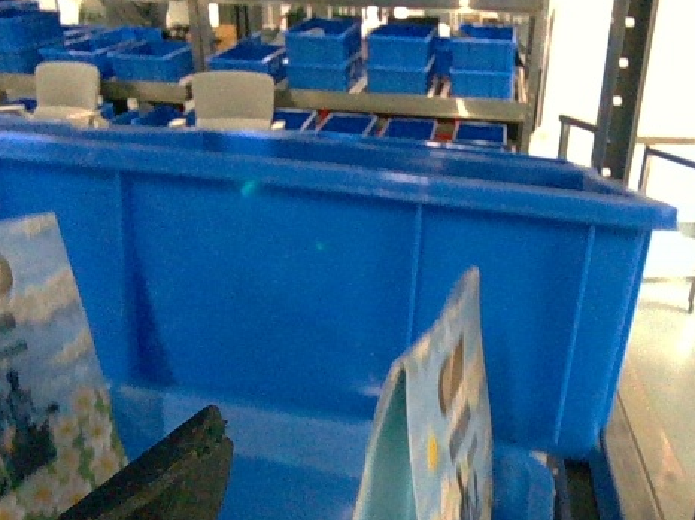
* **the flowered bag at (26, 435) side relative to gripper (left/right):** left
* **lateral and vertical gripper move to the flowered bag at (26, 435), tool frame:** 21 cm to the left; 14 cm down
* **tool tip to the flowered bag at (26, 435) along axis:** 14 cm
